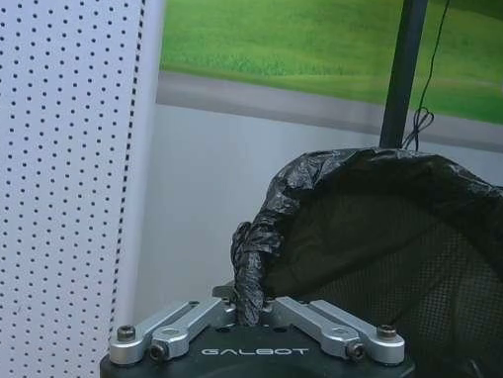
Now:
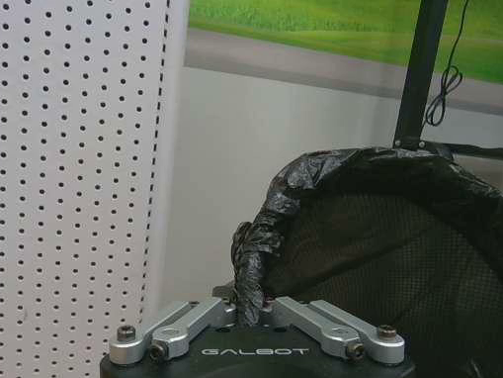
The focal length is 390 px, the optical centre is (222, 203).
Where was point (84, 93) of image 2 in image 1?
[69, 139]
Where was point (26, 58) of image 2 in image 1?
[26, 114]
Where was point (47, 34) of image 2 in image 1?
[42, 96]
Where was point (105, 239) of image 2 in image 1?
[82, 253]
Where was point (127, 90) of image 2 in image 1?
[102, 137]
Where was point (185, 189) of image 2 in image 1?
[181, 216]
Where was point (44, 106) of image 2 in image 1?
[38, 149]
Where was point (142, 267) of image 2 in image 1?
[112, 277]
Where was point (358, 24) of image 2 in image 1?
[341, 68]
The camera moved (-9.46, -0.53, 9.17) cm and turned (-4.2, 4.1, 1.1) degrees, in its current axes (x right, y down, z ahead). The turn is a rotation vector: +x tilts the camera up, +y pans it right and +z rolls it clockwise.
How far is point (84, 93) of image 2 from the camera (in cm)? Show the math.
Same point in image 1: (69, 139)
Lens distortion: small
Corrected for the turn = (69, 139) rotated by (4.2, -4.1, -1.1) degrees = (32, 110)
Disparity in x = 32 - 84 = -52 px
Pixels from centre = 32 - 222 = -190 px
Depth = (focal length * move right - pixels from centre * move ahead) / disparity = (390 * (-9.46) - (-190) * 9.17) / (-52) = (-3689.4 - (-1742.3)) / (-52) = -1947.1 / (-52) = 37.4 cm
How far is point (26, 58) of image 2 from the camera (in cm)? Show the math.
Same point in image 1: (26, 114)
Lens distortion: small
Corrected for the turn = (26, 114) rotated by (4.2, -4.1, -1.1) degrees = (-17, 83)
Disparity in x = -17 - 26 = -43 px
Pixels from centre = -17 - 222 = -239 px
Depth = (focal length * move right - pixels from centre * move ahead) / disparity = (390 * (-9.46) - (-239) * 9.17) / (-43) = (-3689.4 - (-2191.63)) / (-43) = -1497.77 / (-43) = 34.8 cm
